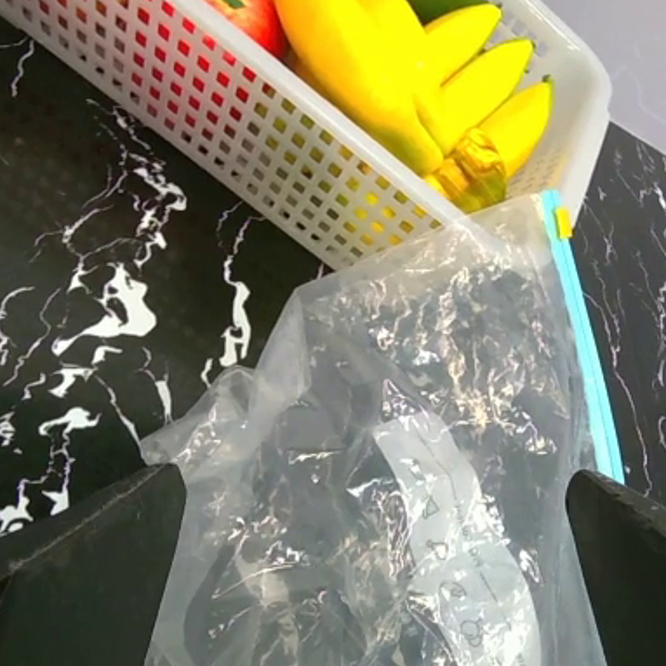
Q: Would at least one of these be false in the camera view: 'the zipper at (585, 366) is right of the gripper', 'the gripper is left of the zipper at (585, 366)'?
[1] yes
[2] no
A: [2]
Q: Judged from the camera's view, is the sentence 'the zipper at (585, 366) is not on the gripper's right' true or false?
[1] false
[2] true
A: [1]
